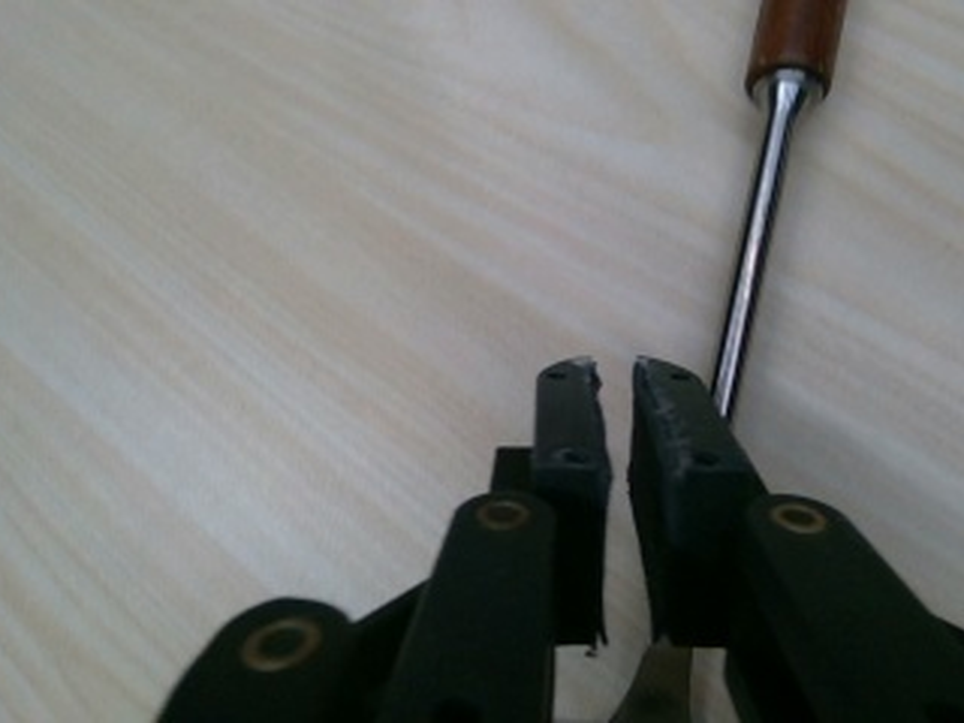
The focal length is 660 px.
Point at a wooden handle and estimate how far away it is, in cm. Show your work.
Location: (793, 49)
Endpoints: (754, 48), (835, 48)
Size in the image = 835 - 754 = 81 px
True size: about 1.6 cm
Depth = focal length * true size / size in the image = 660 * 1.6 / 81 = 13.0 cm
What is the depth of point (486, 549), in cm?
6.2
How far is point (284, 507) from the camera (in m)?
0.141
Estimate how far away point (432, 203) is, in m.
0.152
